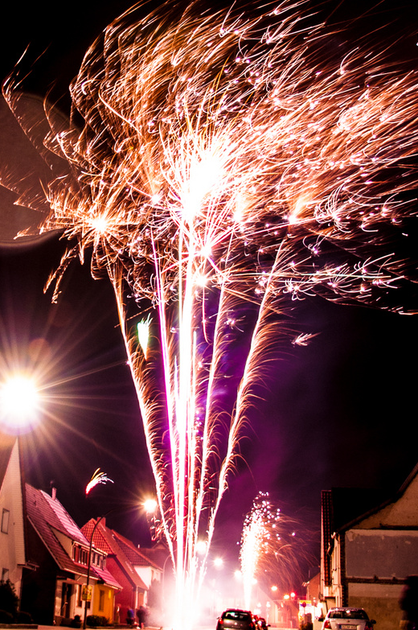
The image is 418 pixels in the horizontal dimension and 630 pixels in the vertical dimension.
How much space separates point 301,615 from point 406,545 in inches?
663

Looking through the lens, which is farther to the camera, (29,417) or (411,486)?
(411,486)

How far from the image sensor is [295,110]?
599 inches

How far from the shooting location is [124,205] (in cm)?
1722

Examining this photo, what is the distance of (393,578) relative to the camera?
3311 cm

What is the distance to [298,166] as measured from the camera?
15833 millimetres

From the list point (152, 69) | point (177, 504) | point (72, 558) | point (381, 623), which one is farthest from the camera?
point (72, 558)

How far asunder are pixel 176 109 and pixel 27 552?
30.8 metres

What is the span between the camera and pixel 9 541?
118 ft

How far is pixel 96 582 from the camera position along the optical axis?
2057 inches

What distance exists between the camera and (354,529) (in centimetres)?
3390

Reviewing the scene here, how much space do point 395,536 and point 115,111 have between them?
81.8 feet

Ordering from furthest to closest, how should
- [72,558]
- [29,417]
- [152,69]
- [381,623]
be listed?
[72,558], [381,623], [29,417], [152,69]

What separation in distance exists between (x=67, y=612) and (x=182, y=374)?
29.7 metres

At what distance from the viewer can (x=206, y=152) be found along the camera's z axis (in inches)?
650

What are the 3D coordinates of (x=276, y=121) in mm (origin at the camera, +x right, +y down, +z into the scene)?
(1360, -3922, 15553)

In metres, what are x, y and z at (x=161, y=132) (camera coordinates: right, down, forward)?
(-1.00, -3.88, 16.31)

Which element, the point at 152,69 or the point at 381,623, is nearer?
the point at 152,69

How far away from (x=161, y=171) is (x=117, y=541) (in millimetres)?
66359

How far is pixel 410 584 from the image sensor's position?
19.7 meters

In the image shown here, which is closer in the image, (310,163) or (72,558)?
(310,163)

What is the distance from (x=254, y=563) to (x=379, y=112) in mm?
42281

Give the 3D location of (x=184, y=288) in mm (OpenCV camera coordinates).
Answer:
(-631, -682, 19573)
